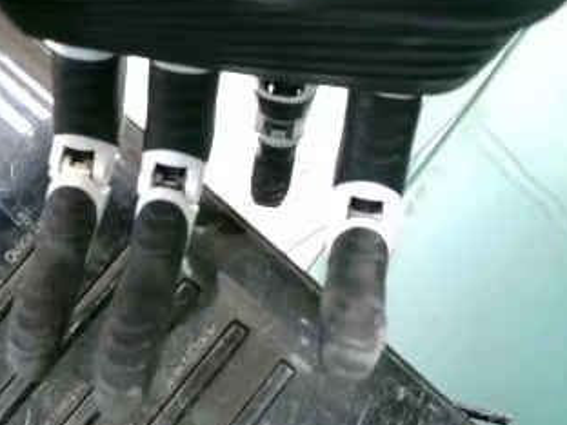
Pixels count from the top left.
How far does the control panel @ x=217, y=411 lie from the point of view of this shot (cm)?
~17.0 centimetres

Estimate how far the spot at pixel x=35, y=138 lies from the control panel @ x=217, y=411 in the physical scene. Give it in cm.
~8.7 centimetres

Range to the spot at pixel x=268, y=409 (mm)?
~174 millimetres

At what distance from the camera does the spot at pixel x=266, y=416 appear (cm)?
~17.3 centimetres

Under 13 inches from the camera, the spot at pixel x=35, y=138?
yes

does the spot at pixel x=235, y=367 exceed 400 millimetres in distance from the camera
no

